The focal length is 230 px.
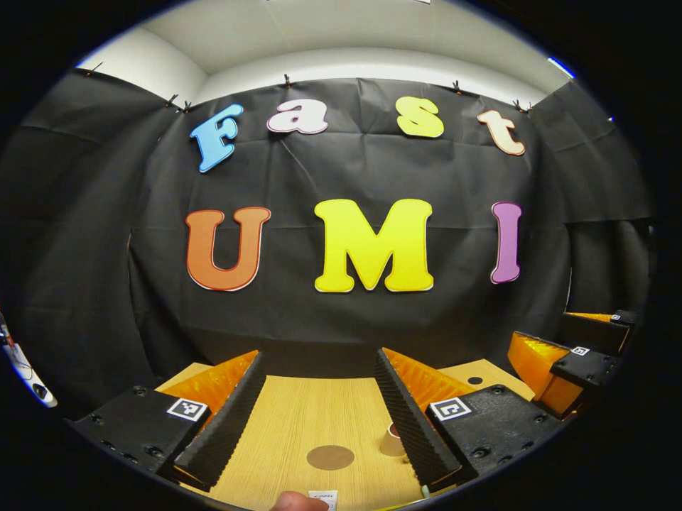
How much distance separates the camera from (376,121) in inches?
26.89

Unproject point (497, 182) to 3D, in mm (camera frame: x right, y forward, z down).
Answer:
(528, 594, -280)

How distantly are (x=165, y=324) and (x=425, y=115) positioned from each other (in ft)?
4.26

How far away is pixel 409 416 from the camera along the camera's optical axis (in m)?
0.07

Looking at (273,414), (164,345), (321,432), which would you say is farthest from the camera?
(164,345)

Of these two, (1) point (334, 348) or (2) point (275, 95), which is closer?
(1) point (334, 348)

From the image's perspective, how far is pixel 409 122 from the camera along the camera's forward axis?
26.54 inches

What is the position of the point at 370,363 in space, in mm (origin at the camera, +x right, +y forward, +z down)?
(96, 625, 377)

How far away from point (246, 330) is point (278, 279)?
205mm

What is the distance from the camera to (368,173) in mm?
653

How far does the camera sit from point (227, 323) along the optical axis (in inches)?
23.70

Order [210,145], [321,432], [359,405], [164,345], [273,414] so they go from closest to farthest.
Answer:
[321,432] → [273,414] → [359,405] → [164,345] → [210,145]

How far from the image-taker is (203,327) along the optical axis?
593mm

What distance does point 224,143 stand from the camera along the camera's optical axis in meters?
0.66

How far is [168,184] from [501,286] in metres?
1.24

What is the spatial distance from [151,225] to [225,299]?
1.388ft

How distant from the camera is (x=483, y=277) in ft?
2.00

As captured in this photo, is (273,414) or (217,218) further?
(217,218)

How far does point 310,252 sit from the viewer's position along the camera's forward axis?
2.112ft

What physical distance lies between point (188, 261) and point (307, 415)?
0.62 metres

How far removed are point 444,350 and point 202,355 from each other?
811mm

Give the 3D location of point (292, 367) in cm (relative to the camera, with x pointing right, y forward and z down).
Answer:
(-14.5, 61.0, 39.1)

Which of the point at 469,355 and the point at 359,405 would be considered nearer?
the point at 359,405
